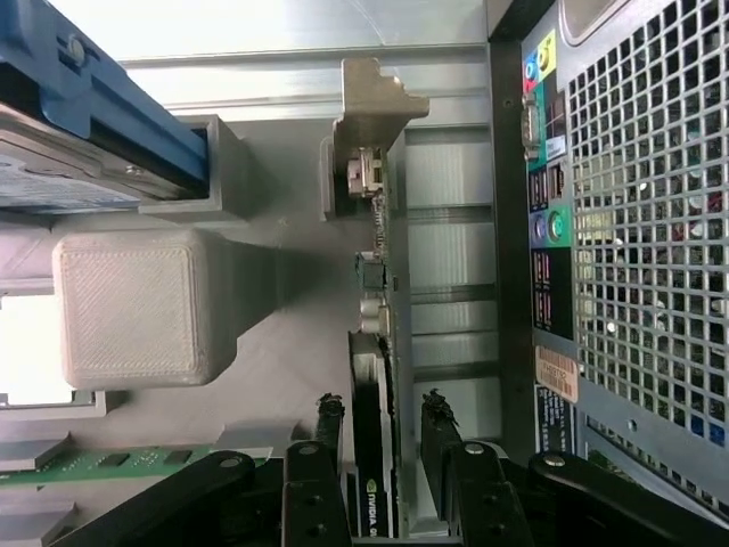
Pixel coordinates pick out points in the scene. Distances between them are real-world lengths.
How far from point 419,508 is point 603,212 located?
170 mm

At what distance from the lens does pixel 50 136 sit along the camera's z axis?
0.312 feet

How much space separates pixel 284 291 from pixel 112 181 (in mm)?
94

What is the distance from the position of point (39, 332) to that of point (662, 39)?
25.3 centimetres

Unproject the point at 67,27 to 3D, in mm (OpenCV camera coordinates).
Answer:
(-59, -50, 89)

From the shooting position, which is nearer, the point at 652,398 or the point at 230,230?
the point at 652,398

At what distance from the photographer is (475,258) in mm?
225

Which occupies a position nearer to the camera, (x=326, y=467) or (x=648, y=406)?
(x=326, y=467)

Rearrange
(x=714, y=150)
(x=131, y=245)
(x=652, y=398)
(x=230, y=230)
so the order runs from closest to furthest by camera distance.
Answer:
(x=131, y=245), (x=714, y=150), (x=652, y=398), (x=230, y=230)

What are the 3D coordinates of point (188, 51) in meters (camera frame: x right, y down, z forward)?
(-0.085, -0.111, 0.217)

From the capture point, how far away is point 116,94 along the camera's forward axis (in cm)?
10.8

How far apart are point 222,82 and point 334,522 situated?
208mm

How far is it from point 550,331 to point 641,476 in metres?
0.06

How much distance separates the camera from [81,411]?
0.666 ft

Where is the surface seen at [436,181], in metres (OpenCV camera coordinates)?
(0.036, -0.048, 0.223)

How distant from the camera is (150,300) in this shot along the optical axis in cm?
7.6

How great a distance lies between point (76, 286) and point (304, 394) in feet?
0.51

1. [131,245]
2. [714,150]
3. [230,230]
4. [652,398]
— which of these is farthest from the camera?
[230,230]

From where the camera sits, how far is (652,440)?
12.9cm

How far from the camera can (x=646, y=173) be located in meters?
0.13

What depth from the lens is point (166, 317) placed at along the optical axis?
0.251 ft

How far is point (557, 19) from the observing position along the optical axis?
0.560 ft

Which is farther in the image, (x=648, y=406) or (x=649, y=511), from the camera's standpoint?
(x=648, y=406)
